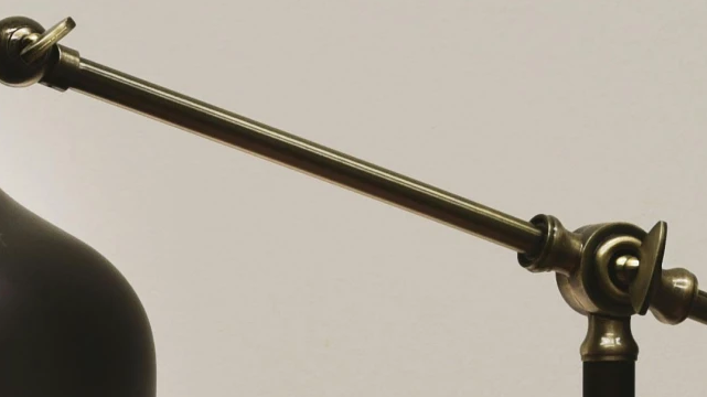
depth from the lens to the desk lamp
0.99 m
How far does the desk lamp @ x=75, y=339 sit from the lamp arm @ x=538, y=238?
0.19 m
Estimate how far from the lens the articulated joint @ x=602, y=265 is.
1.11 m
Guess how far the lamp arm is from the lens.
1.11 m
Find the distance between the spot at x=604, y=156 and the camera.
1.27 m
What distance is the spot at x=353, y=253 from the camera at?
1.27 m
